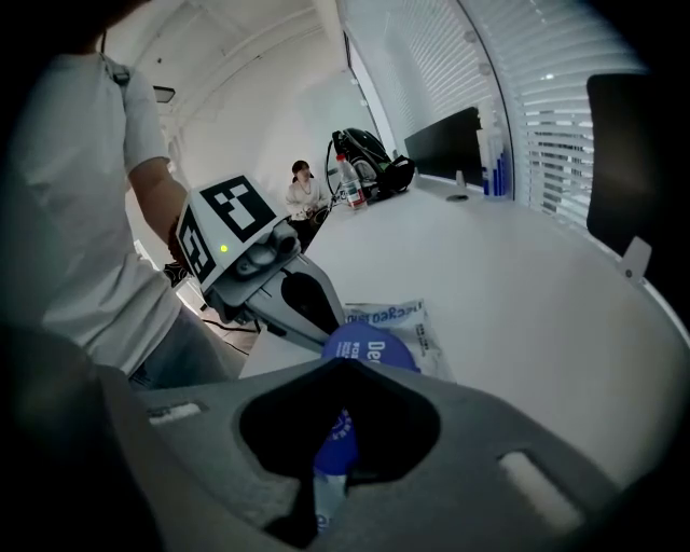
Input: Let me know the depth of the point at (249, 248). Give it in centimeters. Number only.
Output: 12.8
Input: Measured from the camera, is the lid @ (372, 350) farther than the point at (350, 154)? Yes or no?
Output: no
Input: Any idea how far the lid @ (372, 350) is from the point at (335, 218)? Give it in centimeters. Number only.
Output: 62.0
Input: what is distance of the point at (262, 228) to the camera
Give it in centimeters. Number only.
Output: 12.8
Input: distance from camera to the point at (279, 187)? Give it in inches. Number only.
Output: 84.8
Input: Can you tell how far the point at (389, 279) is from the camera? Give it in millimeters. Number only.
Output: 237
